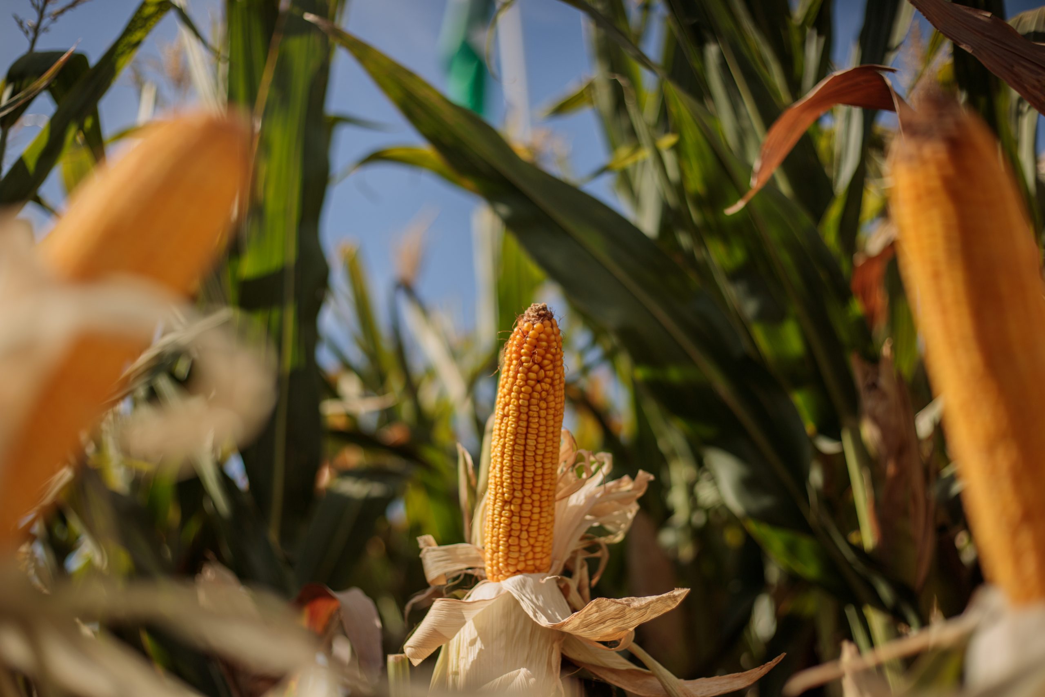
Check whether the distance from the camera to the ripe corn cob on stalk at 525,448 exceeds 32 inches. no
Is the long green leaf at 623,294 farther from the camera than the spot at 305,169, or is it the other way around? the spot at 305,169
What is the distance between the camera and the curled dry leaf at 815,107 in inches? 19.5 inches
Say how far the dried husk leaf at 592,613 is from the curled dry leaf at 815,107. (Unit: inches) 14.8 inches
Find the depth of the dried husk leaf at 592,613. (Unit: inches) 15.1 inches
